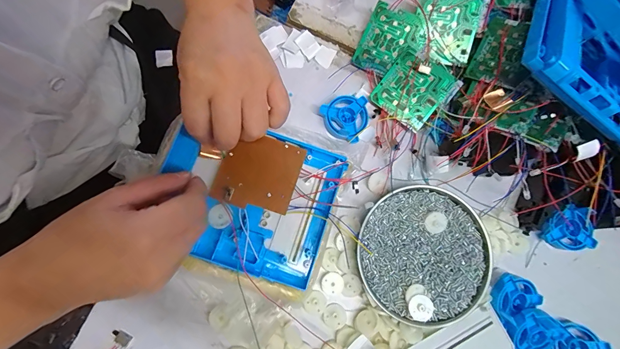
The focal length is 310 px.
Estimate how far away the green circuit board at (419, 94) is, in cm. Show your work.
Opposite edges: (435, 62), (393, 117)
Physical span ≈ 7.9 cm
Span in the image = √((435 - 393)² + (117 - 62)²) = 69 px
Distance = focal length × physical span / span in the image = 310 × 7.9 / 69 = 35.5 cm
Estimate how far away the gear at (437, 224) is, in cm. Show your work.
Opposite edges: (423, 222), (448, 222)
Physical span ≈ 2.6 cm
Span in the image = 448 - 423 = 25 px
Distance = focal length × physical span / span in the image = 310 × 2.6 / 25 = 32.2 cm
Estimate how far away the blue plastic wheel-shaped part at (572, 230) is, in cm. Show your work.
Opposite edges: (540, 229), (593, 229)
Physical span ≈ 5.9 cm
Span in the image = 593 - 540 = 53 px
Distance = focal length × physical span / span in the image = 310 × 5.9 / 53 = 34.5 cm
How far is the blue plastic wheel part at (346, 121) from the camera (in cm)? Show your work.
Opposite edges: (318, 113), (368, 113)
Physical span ≈ 5.5 cm
Span in the image = 368 - 318 = 50 px
Distance = focal length × physical span / span in the image = 310 × 5.5 / 50 = 34.1 cm
